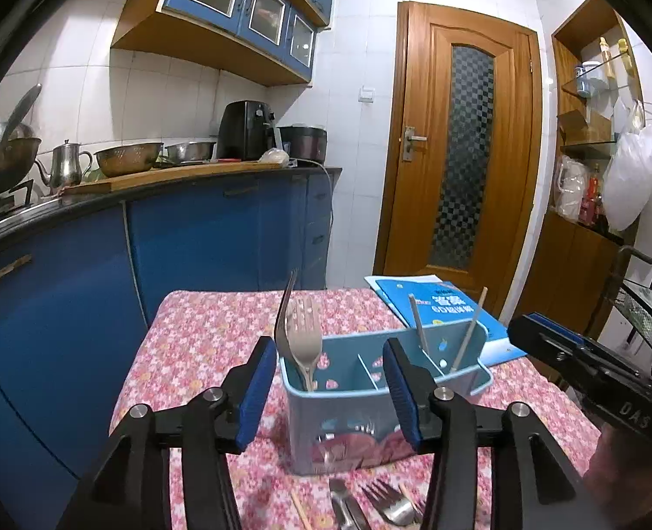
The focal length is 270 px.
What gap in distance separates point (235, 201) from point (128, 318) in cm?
42.3

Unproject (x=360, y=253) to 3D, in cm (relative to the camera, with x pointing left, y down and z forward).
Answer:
(-20.8, -7.2, 158.7)

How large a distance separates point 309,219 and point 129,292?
91.0cm

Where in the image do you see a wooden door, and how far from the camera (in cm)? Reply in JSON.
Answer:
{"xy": [460, 152], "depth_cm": 115.4}

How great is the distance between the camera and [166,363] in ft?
0.890

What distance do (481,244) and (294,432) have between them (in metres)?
1.443

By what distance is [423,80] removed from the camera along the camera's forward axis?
104.2 centimetres

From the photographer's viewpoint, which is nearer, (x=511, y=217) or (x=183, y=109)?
(x=183, y=109)

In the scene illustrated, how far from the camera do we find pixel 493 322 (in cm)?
41.7

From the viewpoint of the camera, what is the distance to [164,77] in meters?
0.735

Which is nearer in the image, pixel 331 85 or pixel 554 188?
pixel 554 188

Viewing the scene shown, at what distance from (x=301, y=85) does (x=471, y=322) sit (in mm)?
1614

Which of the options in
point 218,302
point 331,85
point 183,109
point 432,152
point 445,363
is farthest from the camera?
point 331,85

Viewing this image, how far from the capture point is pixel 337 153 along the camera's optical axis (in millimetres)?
1429

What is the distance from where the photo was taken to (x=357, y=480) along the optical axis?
0.172 metres

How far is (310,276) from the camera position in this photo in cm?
142.3

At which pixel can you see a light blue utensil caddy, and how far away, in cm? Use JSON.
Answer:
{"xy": [347, 403], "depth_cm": 14.6}

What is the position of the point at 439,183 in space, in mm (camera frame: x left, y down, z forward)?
(-571, -418, 1225)

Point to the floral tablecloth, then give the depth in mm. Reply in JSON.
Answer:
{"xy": [204, 334], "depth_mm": 339}

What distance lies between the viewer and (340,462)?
17.3 cm
